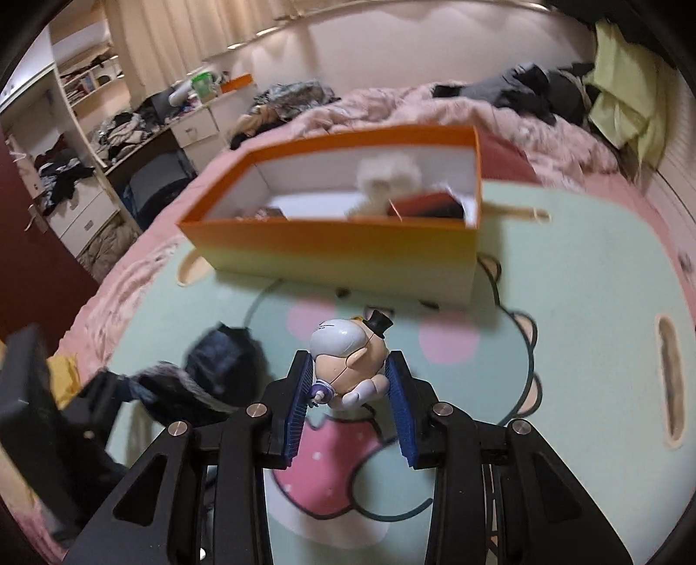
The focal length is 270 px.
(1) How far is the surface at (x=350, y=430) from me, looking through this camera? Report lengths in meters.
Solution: about 0.128 m
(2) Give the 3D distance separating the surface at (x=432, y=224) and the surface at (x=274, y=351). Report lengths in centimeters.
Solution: about 12.6 cm
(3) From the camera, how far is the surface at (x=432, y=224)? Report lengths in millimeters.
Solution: about 112 mm
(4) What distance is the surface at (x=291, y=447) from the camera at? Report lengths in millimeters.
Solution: about 68 mm
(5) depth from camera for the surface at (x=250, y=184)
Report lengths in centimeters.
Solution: about 27.2 cm
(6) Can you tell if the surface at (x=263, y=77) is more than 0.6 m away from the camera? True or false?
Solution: true
